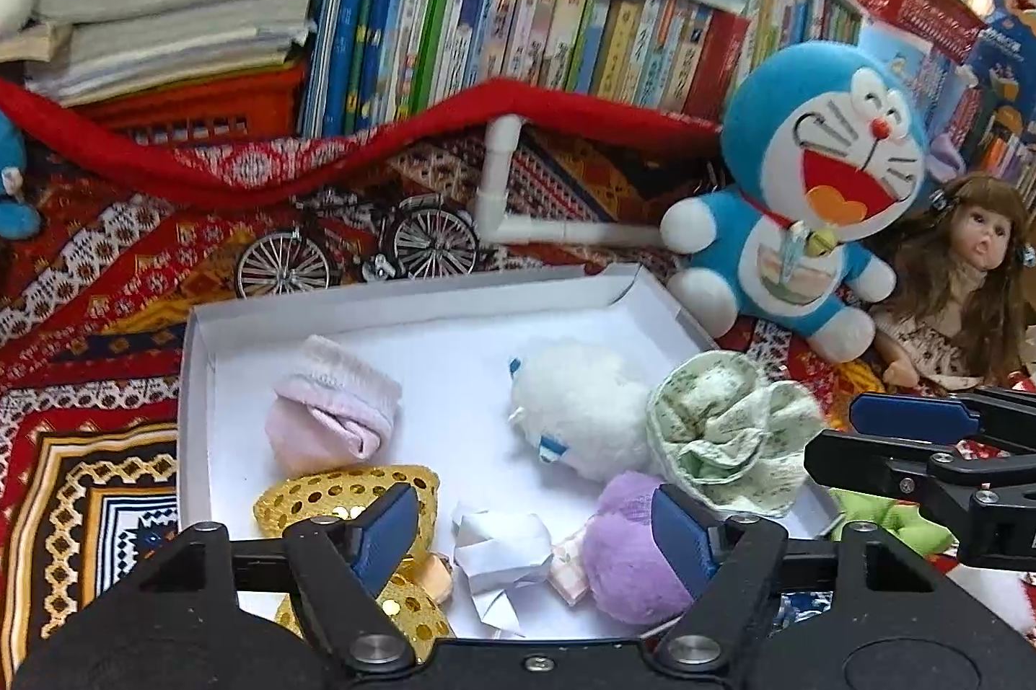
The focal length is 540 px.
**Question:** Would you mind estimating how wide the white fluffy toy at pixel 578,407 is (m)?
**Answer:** Just about 0.069 m.

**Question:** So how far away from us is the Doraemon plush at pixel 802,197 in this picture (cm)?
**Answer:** Looks like 33.0 cm.

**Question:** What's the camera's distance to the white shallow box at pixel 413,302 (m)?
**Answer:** It's roughly 0.315 m from the lens.

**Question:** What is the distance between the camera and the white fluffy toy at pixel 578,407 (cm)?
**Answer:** Roughly 25.6 cm from the viewpoint.

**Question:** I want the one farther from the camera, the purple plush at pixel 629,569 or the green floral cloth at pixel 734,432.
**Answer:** It would be the green floral cloth.

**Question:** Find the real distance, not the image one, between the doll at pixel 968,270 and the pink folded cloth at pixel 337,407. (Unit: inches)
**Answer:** Approximately 21.7 in.

